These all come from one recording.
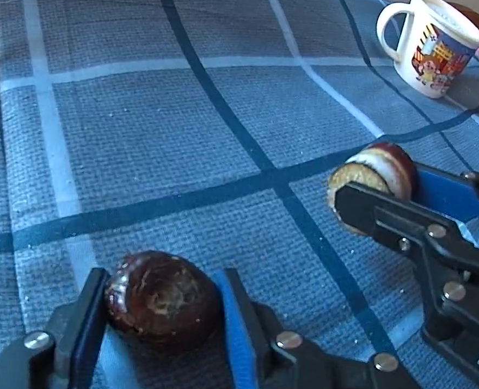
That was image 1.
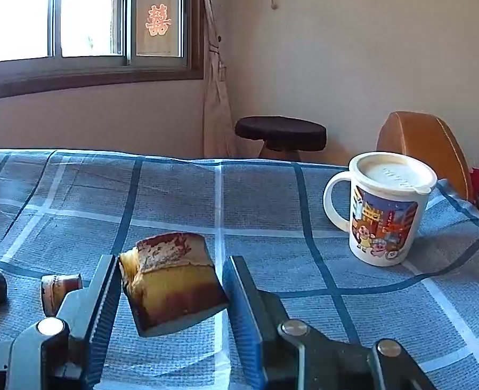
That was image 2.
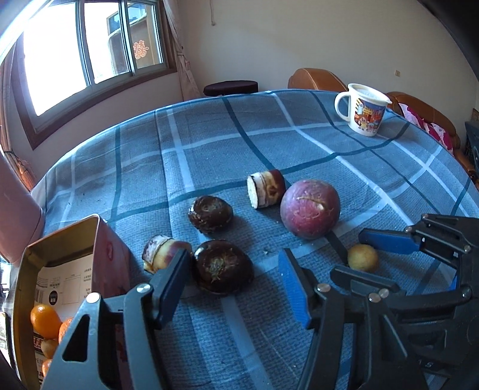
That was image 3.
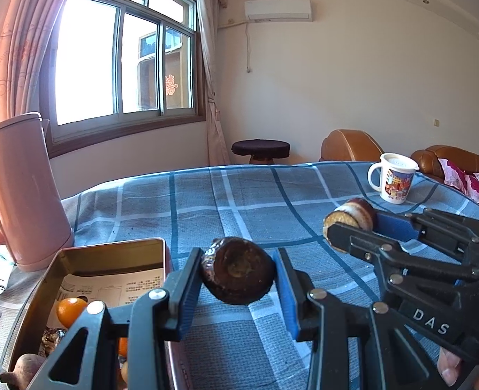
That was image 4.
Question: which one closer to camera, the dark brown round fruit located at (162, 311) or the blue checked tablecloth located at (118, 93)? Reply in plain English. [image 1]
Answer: The dark brown round fruit, by the look of it.

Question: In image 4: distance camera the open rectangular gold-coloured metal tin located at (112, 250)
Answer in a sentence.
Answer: It's roughly 212 millimeters from the lens.

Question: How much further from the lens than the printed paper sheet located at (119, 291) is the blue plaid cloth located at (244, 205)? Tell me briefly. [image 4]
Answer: by 178 millimeters

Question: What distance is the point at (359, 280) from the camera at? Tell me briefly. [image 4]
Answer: Around 208 millimeters.

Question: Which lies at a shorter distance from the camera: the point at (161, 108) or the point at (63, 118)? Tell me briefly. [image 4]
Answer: The point at (63, 118), it seems.

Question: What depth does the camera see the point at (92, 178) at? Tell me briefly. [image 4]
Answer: Looks like 1010 millimeters.

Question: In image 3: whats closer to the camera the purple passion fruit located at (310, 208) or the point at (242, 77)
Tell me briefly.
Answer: Closer: the purple passion fruit located at (310, 208)

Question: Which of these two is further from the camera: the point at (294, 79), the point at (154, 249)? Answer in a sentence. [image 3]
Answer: The point at (294, 79) is farther.

